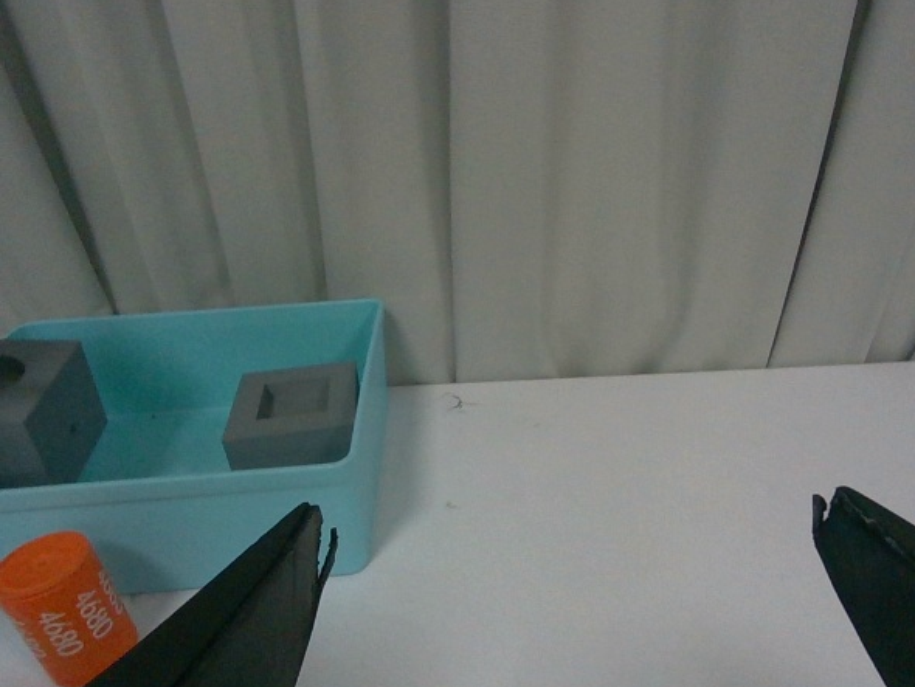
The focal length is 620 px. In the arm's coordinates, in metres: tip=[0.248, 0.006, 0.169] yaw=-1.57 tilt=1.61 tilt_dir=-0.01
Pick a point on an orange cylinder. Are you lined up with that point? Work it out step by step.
Orange cylinder: pixel (59, 599)
Where the gripper would land if lowered vertically: below the picture
Gap right in the picture ≈ -0.243 m
Gap up in the picture ≈ 0.150 m
Picture right, in the arm's axes = (cos(yaw), sin(yaw)) = (cos(-1.57), sin(-1.57)) = (0.001, -1.000)
Picture up, in the arm's axes = (-sin(yaw), cos(yaw)) = (1.000, 0.001)
Move = gap right · picture right + gap up · picture up = -0.243 · (0.001, -1.000) + 0.150 · (1.000, 0.001) = (0.150, 0.243) m
Target = tip + move = (0.248, 0.006) + (0.150, 0.243) = (0.398, 0.249) m
Length of the move = √(0.150² + 0.243²) = 0.286 m
Lined up (within 0.02 m)? 0.286 ≥ 0.02, so no
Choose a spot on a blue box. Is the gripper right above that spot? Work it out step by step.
Blue box: pixel (160, 503)
Where the gripper would land if lowered vertically: below the picture
Gap right in the picture ≈ -0.212 m
Gap up in the picture ≈ 0.207 m
Picture right, in the arm's axes = (cos(yaw), sin(yaw)) = (cos(-1.57), sin(-1.57)) = (0.001, -1.000)
Picture up, in the arm's axes = (-sin(yaw), cos(yaw)) = (1.000, 0.001)
Move = gap right · picture right + gap up · picture up = -0.212 · (0.001, -1.000) + 0.207 · (1.000, 0.001) = (0.207, 0.212) m
Target = tip + move = (0.248, 0.006) + (0.207, 0.212) = (0.455, 0.218) m
Length of the move = √(0.207² + 0.212²) = 0.296 m
Lined up (within 0.02 m)? 0.296 ≥ 0.02, so no
